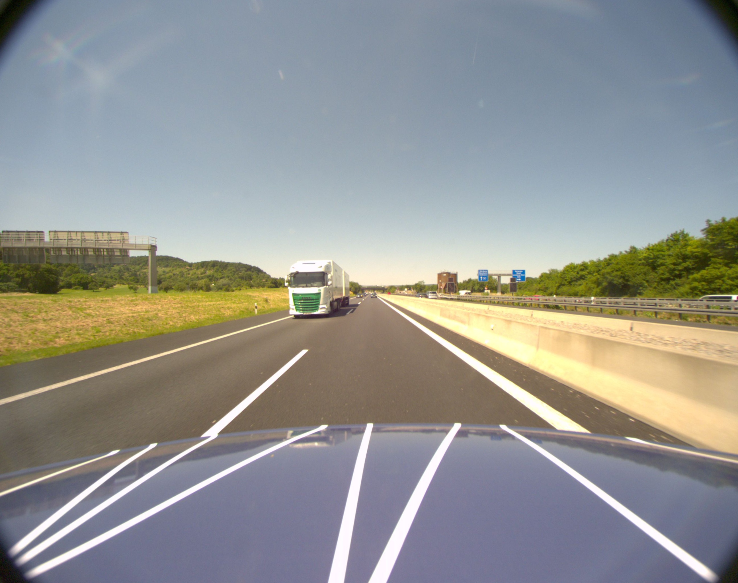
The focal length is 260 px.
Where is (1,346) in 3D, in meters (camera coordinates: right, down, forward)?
(-13.16, 1.84, 9.24)

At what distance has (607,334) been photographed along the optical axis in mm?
6102

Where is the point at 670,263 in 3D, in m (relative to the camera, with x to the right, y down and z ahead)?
(49.96, -5.10, 43.22)

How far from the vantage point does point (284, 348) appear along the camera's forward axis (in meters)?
8.06

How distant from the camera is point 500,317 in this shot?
9.91 meters

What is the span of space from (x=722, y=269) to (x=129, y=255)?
79.3 m

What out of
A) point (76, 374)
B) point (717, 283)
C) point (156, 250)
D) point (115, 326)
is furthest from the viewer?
point (717, 283)

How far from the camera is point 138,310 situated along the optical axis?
17.1 metres

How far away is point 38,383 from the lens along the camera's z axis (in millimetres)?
5371

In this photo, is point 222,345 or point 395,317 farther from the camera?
point 395,317

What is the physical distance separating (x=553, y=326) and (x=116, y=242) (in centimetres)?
4590

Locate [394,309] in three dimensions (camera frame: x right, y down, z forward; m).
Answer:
(2.22, 1.37, 24.13)

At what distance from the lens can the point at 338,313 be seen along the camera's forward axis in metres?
20.3

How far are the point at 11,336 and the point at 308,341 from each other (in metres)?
11.6

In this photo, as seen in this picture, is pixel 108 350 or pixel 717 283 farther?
pixel 717 283

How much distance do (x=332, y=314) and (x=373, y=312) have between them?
13.6 feet

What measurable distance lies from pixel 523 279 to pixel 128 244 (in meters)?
87.7

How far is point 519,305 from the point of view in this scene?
1309 inches

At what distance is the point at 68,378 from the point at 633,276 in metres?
71.5

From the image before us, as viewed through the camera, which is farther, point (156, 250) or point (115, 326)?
point (156, 250)

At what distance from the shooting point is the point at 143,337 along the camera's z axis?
11256mm

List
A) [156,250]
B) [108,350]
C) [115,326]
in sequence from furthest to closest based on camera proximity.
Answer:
[156,250] → [115,326] → [108,350]

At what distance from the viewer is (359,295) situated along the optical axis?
79.0 metres
